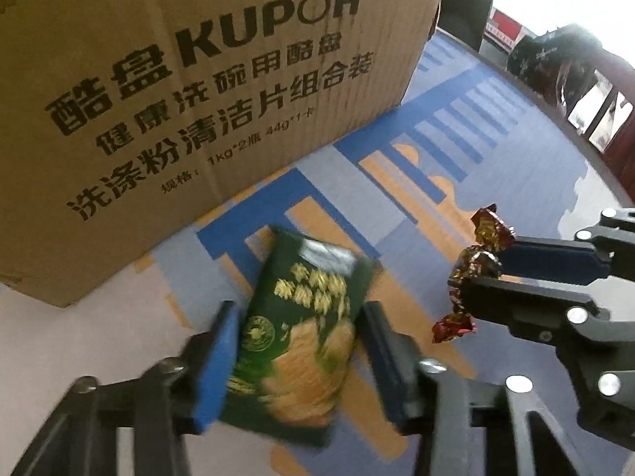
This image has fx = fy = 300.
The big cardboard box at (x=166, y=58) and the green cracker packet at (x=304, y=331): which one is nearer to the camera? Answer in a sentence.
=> For the big cardboard box at (x=166, y=58) versus the green cracker packet at (x=304, y=331), closer to the camera is the big cardboard box.
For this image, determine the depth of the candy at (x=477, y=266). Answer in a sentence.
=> Measured from the camera, the candy at (x=477, y=266) is 0.105 meters away.
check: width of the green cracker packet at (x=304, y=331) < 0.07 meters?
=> Yes
